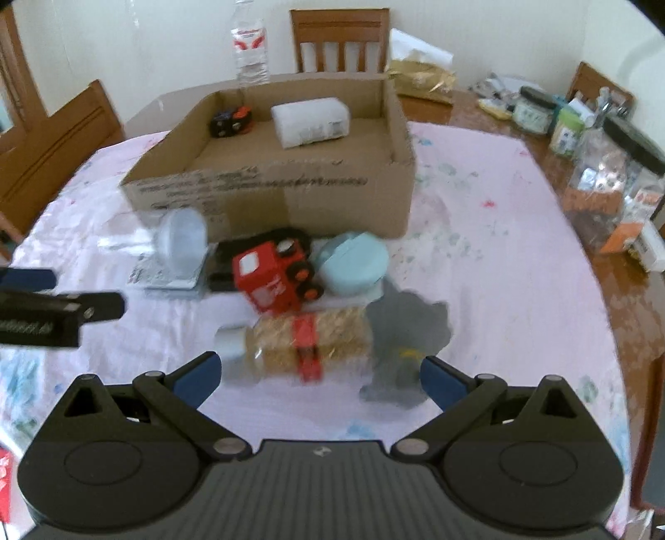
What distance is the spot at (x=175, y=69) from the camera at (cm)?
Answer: 106.4 centimetres
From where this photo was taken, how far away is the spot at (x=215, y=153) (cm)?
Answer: 35.2 centimetres
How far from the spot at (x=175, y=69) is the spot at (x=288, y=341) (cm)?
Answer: 152.8 centimetres
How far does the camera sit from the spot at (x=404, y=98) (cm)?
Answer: 46.9 centimetres
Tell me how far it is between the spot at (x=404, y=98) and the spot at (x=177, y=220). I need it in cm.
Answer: 46.7 centimetres
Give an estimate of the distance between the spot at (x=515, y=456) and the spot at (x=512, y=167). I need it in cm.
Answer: 40.6 centimetres
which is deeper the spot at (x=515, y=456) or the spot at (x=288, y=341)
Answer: The spot at (x=288, y=341)
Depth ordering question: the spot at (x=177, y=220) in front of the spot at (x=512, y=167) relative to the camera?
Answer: Yes
